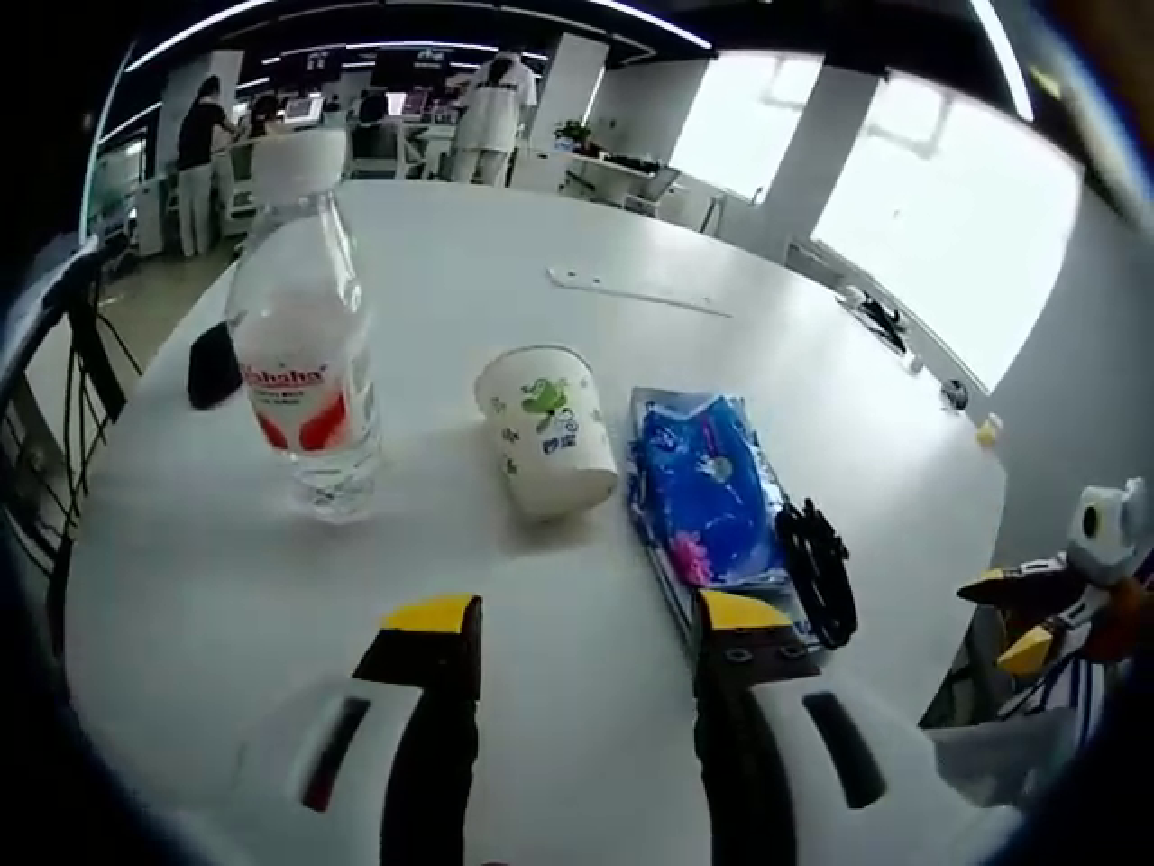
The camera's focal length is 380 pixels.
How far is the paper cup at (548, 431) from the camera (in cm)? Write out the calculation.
Physical size ≈ 9.3 cm
Edges: (521, 349), (575, 511)
Apparent size = √((575 − 521)² + (511 − 349)²) = 171 px
Distance from the camera = focal length × physical size ÷ apparent size = 380 × 9.3 ÷ 171 = 20.7 cm
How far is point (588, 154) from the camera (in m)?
2.94
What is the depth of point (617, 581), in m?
0.19
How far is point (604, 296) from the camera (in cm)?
44.7
